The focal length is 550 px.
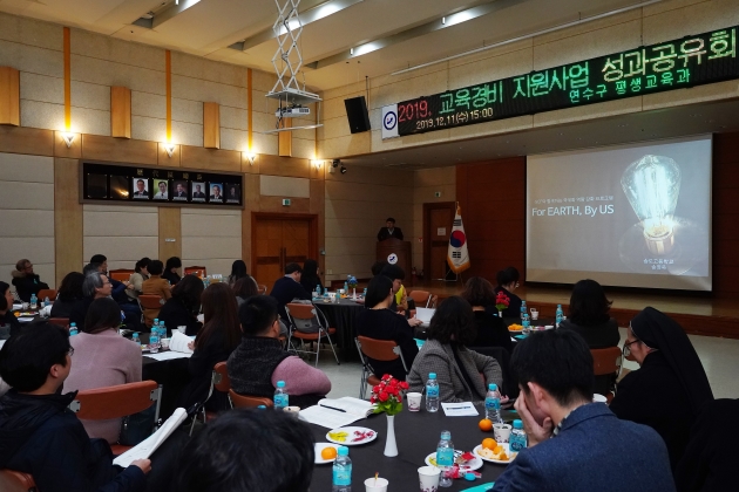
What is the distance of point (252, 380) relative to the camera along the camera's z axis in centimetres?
289

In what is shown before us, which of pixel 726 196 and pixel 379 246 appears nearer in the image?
pixel 726 196

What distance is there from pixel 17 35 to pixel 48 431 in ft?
32.2

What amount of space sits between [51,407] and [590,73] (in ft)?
28.4

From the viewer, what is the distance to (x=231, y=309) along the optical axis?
380cm

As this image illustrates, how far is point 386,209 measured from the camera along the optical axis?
1543 centimetres

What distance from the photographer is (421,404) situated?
2848mm

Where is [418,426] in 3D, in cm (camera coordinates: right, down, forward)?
(22, 82, 250)

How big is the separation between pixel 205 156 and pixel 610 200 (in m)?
8.40

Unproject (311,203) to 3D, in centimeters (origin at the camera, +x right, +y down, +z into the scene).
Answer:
(-143, -105, 1359)

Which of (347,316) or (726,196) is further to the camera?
(726,196)

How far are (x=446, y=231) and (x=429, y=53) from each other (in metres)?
5.66

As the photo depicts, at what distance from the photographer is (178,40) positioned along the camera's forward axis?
415 inches

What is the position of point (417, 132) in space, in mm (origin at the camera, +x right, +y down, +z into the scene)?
(953, -2271, 11086)

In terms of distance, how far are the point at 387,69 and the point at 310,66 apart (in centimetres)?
168

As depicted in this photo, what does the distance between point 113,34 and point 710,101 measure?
10.1 m

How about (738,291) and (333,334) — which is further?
(738,291)

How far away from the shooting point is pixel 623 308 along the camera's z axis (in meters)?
9.44

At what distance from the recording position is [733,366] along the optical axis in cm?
655

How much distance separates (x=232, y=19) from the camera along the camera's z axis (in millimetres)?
9484

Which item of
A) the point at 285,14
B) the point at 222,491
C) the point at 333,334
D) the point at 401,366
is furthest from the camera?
the point at 285,14

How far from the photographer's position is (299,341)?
844cm

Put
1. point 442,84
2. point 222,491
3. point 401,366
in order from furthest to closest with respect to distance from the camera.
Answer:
1. point 442,84
2. point 401,366
3. point 222,491
